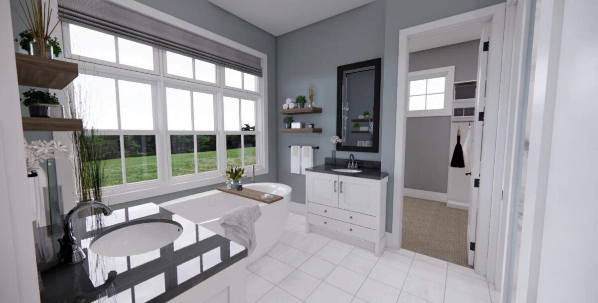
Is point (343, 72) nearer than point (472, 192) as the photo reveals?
No

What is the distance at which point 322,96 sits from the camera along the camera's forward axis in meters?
3.50

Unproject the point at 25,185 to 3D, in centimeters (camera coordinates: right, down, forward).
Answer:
(-56, 7, 45)

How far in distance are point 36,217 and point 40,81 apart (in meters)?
0.67

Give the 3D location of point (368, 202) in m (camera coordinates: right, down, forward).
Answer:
(0.81, 0.59, 2.59)

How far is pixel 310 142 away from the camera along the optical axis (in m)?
3.71

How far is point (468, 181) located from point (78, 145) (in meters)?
5.33

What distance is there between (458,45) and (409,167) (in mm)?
2376

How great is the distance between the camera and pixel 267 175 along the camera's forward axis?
403 centimetres

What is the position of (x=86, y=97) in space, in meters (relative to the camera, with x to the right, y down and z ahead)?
(-2.00, -0.51, 2.09)

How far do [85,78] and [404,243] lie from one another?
3944 millimetres

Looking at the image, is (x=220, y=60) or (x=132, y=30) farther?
(x=220, y=60)

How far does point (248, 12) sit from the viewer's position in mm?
3174

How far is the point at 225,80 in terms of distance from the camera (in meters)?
3.33

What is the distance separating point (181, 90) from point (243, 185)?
150 cm

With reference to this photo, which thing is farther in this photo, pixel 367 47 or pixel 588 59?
pixel 367 47

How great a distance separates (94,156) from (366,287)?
2660 mm

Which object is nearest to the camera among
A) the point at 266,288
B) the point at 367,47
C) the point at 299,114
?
the point at 266,288

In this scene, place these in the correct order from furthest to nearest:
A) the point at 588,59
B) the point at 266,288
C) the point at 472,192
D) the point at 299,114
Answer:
the point at 299,114, the point at 472,192, the point at 266,288, the point at 588,59

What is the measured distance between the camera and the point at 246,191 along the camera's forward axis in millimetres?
2854

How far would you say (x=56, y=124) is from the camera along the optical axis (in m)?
1.11

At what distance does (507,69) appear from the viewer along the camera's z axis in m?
1.89

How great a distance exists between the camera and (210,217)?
276 cm
